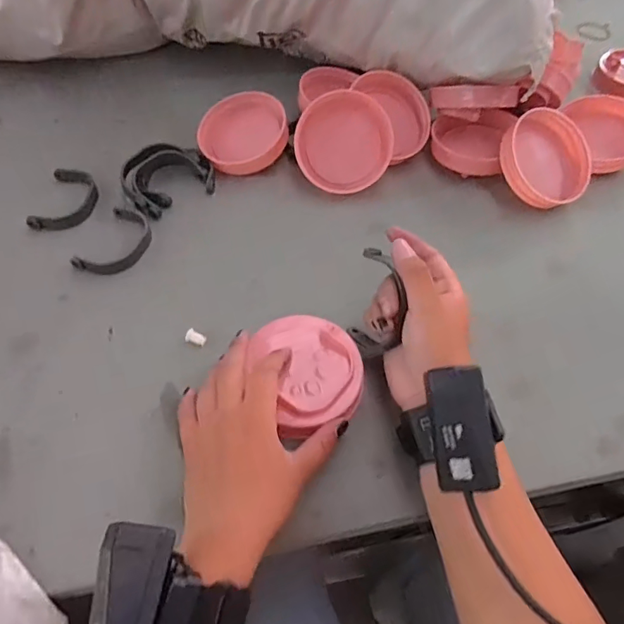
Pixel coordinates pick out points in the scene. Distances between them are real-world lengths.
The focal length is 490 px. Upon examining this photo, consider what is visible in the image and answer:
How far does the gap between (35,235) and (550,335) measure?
1.565 ft

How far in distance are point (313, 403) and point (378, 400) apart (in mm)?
53

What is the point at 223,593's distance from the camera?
26.4 cm

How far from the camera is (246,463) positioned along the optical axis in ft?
0.982

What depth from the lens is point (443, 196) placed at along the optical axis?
51.0 centimetres

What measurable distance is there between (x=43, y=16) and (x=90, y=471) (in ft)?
1.644

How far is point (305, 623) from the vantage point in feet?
1.401

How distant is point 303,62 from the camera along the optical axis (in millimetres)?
624

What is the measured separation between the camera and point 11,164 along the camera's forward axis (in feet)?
1.697

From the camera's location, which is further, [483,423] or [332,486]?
[332,486]

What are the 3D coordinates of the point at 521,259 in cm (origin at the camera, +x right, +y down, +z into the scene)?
(20.4, -5.1, 47.5)

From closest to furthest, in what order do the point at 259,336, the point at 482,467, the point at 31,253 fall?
the point at 482,467 < the point at 259,336 < the point at 31,253

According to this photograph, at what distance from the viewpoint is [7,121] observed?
1.847ft

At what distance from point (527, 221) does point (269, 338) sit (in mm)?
306

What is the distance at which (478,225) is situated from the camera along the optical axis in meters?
0.494

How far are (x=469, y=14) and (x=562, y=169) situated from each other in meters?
0.180

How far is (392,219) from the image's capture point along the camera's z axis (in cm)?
49.1

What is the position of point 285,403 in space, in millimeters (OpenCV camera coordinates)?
(-18, 64, 343)

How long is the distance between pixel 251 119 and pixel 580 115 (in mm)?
372

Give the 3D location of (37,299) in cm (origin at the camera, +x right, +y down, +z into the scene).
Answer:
(-23.8, -1.1, 42.1)

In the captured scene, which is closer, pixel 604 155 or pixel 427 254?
pixel 427 254

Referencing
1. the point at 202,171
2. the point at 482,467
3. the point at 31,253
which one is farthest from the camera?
the point at 202,171

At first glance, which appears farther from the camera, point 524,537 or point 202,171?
point 202,171
